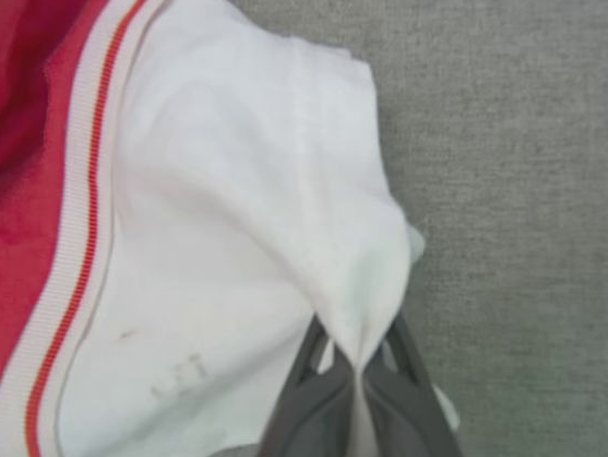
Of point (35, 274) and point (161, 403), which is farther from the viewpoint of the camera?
point (35, 274)

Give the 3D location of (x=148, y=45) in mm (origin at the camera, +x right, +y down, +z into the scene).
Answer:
(-38, -46, 140)

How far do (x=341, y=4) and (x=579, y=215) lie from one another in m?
0.087

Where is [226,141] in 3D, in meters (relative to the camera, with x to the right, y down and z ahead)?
(-0.016, -0.018, 0.112)

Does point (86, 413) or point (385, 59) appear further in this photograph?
point (385, 59)

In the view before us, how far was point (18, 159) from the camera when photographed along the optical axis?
153 millimetres

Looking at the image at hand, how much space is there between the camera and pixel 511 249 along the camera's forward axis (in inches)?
5.17

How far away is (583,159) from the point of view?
132mm

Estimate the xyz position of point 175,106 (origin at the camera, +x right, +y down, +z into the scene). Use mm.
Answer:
(-28, -27, 122)

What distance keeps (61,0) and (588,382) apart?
0.166 m

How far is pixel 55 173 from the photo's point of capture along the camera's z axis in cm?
14.6

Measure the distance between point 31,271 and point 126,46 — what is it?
0.063 metres

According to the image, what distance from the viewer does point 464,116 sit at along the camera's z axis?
0.140 metres

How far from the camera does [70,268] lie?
139 millimetres

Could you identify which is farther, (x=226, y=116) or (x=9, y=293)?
(x=9, y=293)

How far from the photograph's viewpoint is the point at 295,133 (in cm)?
11.2

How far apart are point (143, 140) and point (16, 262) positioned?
0.053 metres

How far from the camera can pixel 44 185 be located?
0.148m

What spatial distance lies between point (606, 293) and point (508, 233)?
28 mm

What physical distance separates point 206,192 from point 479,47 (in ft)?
0.281

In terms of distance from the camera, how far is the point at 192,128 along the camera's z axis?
0.115 metres
